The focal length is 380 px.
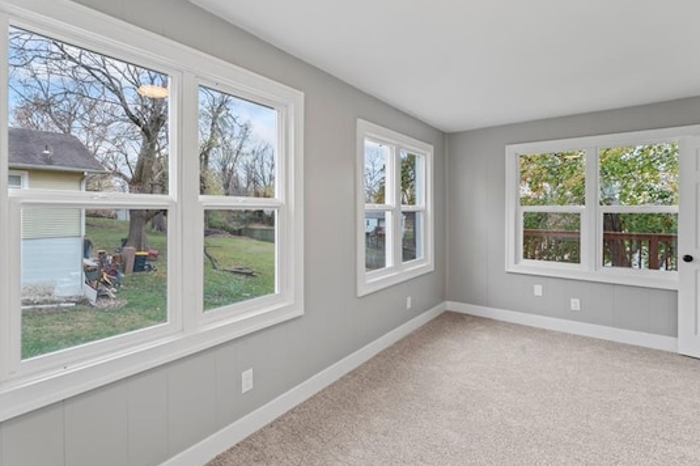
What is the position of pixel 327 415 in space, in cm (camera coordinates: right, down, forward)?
(-15, 116, 244)

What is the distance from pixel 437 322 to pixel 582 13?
3306 mm

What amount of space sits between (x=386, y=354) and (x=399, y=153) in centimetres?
196

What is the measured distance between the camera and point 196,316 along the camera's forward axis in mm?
1893

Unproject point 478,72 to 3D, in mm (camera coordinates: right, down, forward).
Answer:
(955, -1211, 2848)

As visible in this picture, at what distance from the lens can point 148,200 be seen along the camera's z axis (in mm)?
1697

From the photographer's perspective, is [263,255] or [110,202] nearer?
[110,202]

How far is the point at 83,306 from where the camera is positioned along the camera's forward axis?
1.52 metres

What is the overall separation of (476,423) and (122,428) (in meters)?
1.98

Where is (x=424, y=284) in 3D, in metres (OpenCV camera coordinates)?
(0.85, 0.59, 4.45)

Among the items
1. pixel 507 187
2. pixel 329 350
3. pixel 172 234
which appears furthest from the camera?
pixel 507 187

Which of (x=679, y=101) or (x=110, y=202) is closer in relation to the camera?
(x=110, y=202)

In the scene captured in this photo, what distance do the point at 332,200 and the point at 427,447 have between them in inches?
66.6

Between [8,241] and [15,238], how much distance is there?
0.03 meters

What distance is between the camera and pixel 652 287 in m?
3.81

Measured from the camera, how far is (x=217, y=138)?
81.4 inches

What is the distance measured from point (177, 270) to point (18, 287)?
0.63 metres

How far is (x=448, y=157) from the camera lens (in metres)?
4.91

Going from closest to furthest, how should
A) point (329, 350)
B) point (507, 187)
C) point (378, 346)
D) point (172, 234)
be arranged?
point (172, 234) → point (329, 350) → point (378, 346) → point (507, 187)

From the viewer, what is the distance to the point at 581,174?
416 cm

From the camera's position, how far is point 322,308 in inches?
110

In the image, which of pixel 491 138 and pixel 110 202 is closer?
pixel 110 202

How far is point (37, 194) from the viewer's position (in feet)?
4.36
